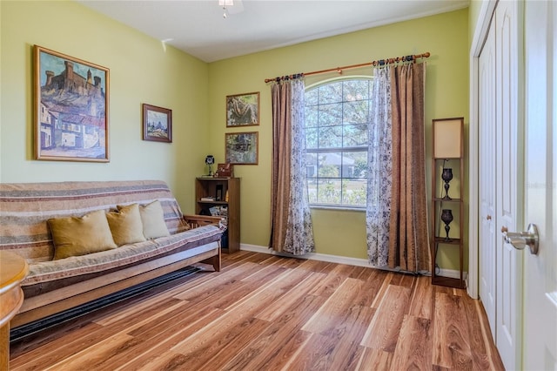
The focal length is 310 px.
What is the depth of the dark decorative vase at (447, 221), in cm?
305.7
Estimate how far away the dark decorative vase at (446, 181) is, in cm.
304.7
